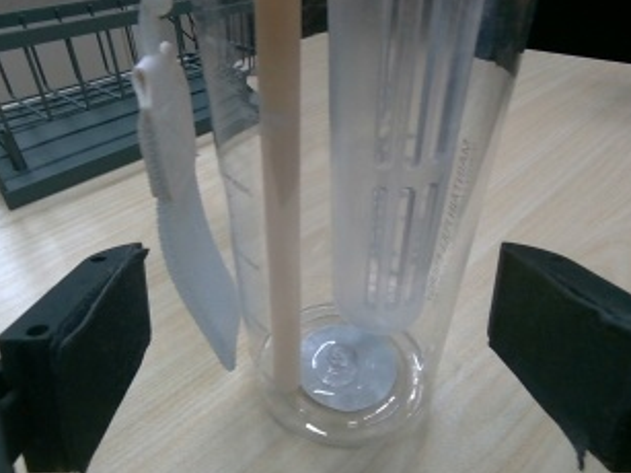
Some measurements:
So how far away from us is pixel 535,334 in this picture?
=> around 3.4 inches
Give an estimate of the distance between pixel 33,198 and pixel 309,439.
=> around 9.9 inches
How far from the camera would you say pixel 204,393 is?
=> around 6.8 inches
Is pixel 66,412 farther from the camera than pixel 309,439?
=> nope
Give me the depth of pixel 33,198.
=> around 11.4 inches
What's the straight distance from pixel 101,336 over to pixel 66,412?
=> around 0.5 inches
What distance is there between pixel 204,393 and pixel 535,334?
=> around 5.0 inches
